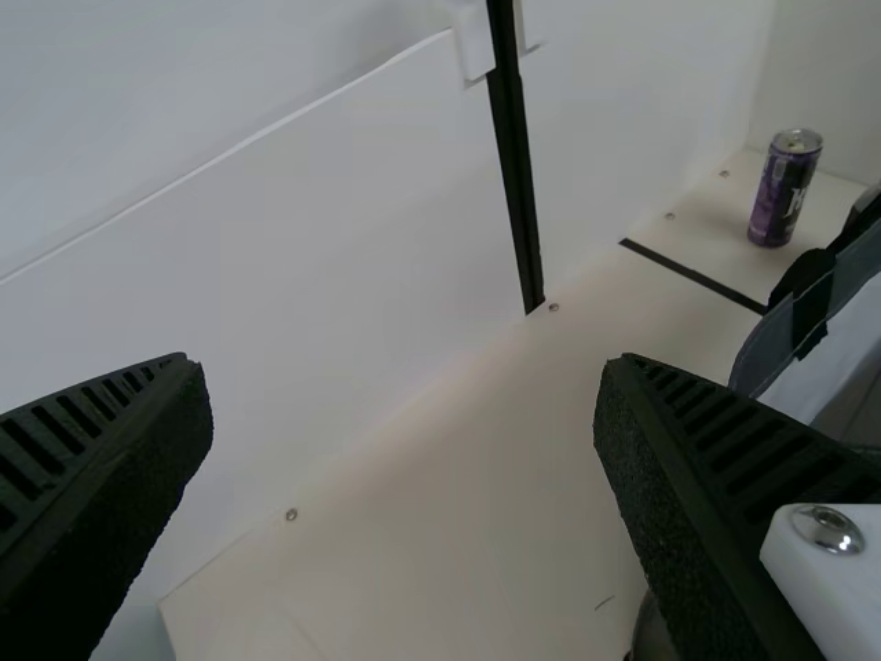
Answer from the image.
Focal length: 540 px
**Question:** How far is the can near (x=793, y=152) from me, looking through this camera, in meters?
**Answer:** 0.663 m

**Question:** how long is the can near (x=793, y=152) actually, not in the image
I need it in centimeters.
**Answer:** 16.1 cm

